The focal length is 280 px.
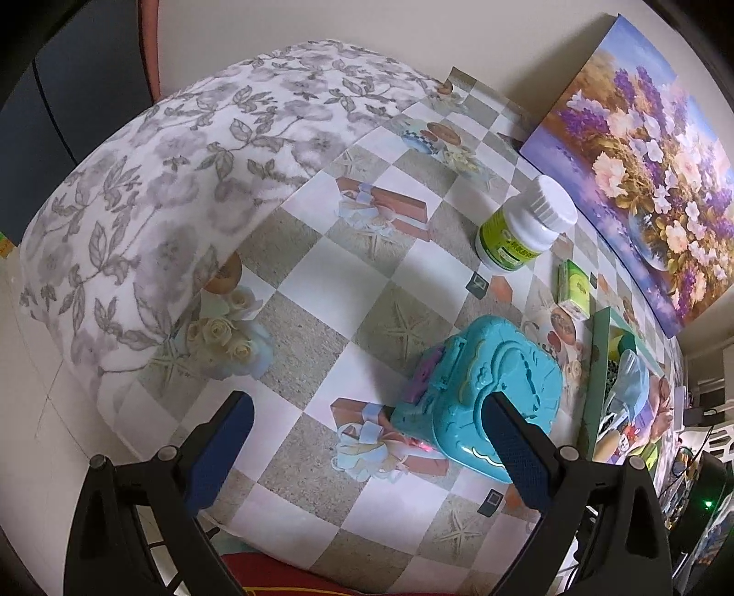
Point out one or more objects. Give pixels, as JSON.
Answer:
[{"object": "teal plastic case", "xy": [483, 390]}]

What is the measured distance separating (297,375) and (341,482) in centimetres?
8.3

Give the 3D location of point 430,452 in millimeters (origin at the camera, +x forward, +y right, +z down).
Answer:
(193, 50, 105)

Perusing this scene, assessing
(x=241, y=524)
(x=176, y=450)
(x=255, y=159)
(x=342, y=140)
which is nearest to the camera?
(x=176, y=450)

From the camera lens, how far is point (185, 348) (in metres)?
0.17

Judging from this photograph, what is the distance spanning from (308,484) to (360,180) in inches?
10.52

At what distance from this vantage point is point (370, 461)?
18.1 centimetres

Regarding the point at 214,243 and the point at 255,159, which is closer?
the point at 214,243

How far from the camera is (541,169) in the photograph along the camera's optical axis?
363mm

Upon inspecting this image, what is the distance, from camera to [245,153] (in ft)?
0.77

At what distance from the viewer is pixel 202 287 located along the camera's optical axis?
189 millimetres

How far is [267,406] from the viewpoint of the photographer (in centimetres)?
17.7

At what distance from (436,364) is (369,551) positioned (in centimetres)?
15.6

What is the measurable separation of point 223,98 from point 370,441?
17.17 inches

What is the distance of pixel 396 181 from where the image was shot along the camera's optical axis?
0.874 ft

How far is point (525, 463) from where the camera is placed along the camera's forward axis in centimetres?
7.0

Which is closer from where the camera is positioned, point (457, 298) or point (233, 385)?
point (233, 385)

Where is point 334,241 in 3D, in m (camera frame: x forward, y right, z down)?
(0.227, -0.026, -0.061)
